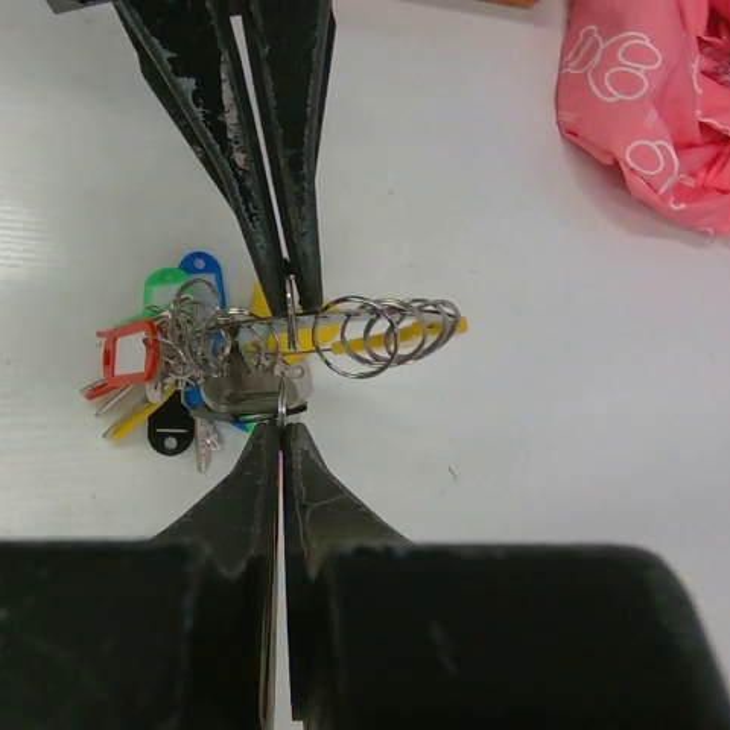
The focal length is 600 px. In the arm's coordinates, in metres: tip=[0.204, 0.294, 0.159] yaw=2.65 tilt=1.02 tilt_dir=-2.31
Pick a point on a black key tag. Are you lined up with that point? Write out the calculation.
Black key tag: at (171, 425)
Going straight down, the gripper lands at: (169, 425)
Offset right in the image ~ 0.000 m
Offset up in the image ~ 0.000 m
Image right, in the arm's axes = (cos(yaw), sin(yaw)) = (cos(2.65), sin(2.65)) = (-0.882, 0.472)
Image up, in the arm's axes = (-sin(yaw), cos(yaw)) = (-0.472, -0.882)
Move = offset right * image right + offset up * image up = 0.000 * (-0.882, 0.472) + 0.000 * (-0.472, -0.882) = (0.000, 0.000) m
Goal = tip + move = (0.204, 0.294) + (0.000, 0.000) = (0.204, 0.294) m
Distance to move = sqrt(0.000**2 + 0.000**2) = 0.000 m
Lined up (within 0.02 m)? 0.000 < 0.02, so yes
